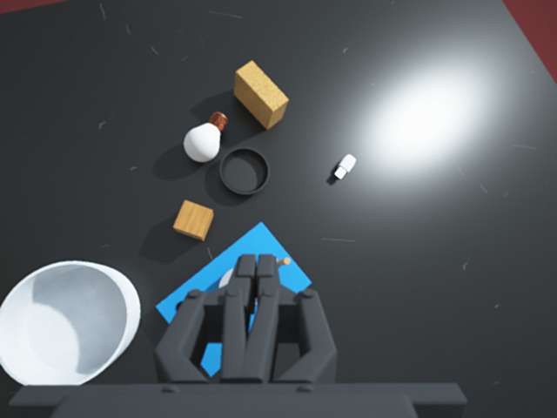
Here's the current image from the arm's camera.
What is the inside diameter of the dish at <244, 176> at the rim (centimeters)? 4.9
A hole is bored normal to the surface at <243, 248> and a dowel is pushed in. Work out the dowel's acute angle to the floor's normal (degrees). 0
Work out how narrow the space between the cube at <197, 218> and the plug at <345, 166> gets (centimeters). 14.1
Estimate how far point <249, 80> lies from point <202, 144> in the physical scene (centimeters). 8.4
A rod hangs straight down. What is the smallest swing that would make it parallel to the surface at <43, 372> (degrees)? 2
